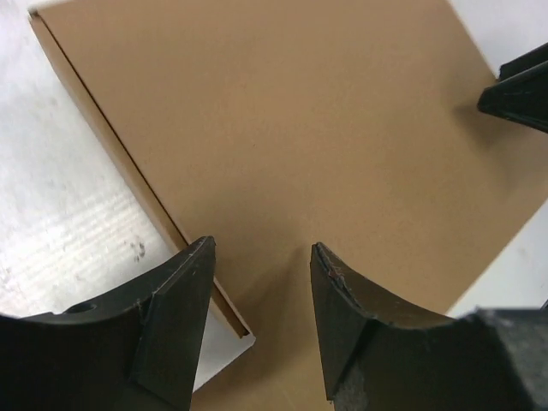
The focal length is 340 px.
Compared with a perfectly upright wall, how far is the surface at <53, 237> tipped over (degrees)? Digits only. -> 90
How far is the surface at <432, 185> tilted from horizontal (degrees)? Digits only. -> 5
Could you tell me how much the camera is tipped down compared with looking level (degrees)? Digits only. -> 68
